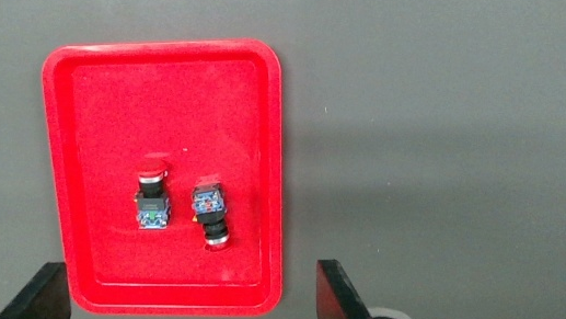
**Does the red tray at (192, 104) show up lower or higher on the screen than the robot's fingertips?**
higher

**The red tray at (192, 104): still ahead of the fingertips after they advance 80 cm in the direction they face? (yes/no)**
no

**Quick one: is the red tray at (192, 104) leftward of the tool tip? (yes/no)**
yes

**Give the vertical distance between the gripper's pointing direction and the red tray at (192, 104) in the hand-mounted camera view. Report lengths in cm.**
up 6.1 cm

